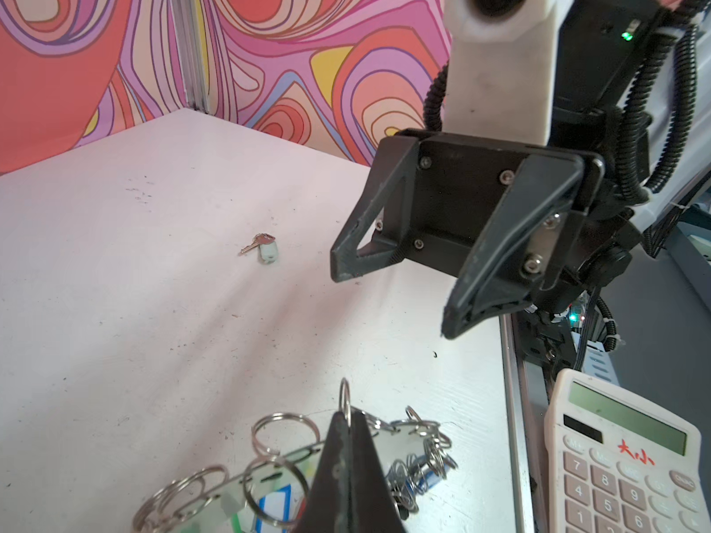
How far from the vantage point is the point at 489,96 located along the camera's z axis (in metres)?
0.146

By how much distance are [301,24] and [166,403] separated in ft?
2.138

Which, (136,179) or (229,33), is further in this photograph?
(229,33)

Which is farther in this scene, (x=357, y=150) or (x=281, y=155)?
(x=357, y=150)

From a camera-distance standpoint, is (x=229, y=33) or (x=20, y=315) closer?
(x=20, y=315)

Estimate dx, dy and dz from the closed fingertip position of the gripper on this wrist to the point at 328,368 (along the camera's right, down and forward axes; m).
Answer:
(-0.024, 0.047, 0.205)

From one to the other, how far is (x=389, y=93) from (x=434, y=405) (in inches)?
21.89

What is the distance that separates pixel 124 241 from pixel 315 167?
34.4 centimetres

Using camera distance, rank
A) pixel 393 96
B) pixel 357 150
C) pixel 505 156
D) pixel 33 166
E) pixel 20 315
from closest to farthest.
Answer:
pixel 505 156
pixel 20 315
pixel 33 166
pixel 393 96
pixel 357 150

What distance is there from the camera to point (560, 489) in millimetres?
245

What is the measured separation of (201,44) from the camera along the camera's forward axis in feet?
2.168

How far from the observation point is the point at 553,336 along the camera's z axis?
14.71 inches

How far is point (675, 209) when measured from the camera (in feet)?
1.845

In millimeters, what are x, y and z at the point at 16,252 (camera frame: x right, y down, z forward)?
(-384, -15, 325)

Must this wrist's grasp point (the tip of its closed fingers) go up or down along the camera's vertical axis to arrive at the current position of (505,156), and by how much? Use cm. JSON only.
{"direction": "up", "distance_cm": 9.7}

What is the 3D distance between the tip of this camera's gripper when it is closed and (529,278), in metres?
0.108

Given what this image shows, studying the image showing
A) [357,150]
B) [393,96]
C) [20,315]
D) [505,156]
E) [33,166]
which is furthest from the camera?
[357,150]

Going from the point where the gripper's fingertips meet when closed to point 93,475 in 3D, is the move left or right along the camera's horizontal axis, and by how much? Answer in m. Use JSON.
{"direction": "left", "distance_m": 0.185}

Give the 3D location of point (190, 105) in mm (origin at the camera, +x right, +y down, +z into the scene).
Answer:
(-414, -378, 730)

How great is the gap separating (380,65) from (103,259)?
556 mm

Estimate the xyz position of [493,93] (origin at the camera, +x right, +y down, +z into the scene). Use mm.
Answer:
(65, -77, 143)

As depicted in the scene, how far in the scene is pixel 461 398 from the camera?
309 millimetres

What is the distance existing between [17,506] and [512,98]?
374mm

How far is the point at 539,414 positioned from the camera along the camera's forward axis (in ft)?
1.031

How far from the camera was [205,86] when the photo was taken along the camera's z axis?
0.714m

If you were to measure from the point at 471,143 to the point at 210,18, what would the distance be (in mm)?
749

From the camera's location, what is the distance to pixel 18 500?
0.637 ft
